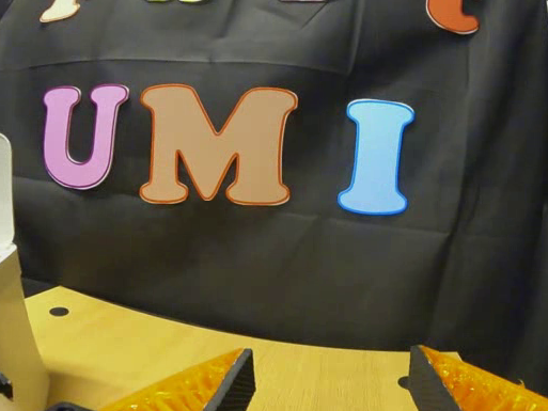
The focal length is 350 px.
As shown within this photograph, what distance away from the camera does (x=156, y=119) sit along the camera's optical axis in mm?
805

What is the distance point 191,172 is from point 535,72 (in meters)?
0.913

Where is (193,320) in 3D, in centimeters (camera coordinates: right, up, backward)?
(-21.9, -33.8, -86.9)

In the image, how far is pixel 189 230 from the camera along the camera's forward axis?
2.739 feet

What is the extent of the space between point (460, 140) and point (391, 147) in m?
0.165

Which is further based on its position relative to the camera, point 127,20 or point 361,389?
point 127,20

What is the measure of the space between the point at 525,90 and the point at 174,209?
93.5cm

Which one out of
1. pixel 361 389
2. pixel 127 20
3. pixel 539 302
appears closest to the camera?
pixel 361 389

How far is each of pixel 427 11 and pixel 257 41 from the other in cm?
42.6

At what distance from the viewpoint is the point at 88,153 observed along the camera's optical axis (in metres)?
0.824

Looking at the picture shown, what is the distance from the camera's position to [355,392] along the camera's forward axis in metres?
0.553

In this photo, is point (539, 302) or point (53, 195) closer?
point (539, 302)

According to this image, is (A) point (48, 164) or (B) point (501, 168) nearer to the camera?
(B) point (501, 168)

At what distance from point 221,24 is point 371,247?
2.382 ft

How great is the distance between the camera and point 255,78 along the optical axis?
2.514 feet

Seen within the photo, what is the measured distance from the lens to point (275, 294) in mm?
825

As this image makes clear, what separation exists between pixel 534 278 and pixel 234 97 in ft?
2.945

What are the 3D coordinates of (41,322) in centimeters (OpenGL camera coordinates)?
(-58.0, -30.2, -66.6)

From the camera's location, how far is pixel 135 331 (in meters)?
0.735

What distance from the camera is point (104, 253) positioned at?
0.864 metres

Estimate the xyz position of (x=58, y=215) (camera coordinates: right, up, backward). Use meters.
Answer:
(-0.605, -0.019, -0.846)

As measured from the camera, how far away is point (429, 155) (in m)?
0.741

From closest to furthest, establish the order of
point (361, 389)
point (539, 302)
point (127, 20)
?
point (361, 389) < point (539, 302) < point (127, 20)
